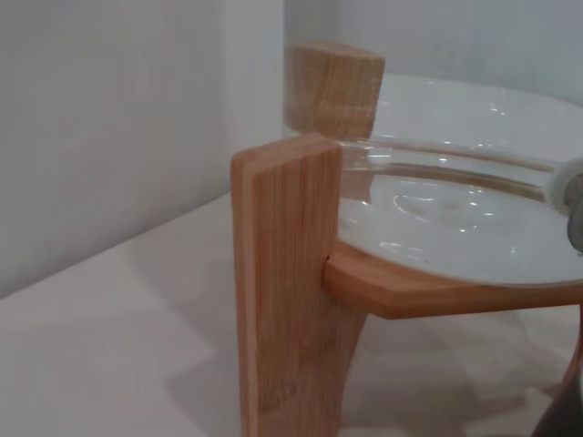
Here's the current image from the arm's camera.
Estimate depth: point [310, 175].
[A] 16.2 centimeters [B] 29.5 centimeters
[A] 16.2 centimeters
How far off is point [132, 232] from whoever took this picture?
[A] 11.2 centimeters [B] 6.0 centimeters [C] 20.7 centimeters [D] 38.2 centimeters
[D] 38.2 centimeters
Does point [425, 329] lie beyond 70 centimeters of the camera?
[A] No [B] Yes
[A] No
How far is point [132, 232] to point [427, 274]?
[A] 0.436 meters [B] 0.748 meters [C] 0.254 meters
[C] 0.254 meters
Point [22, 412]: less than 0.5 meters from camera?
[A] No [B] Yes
[B] Yes
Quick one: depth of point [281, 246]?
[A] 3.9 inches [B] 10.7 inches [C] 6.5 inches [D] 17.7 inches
[C] 6.5 inches
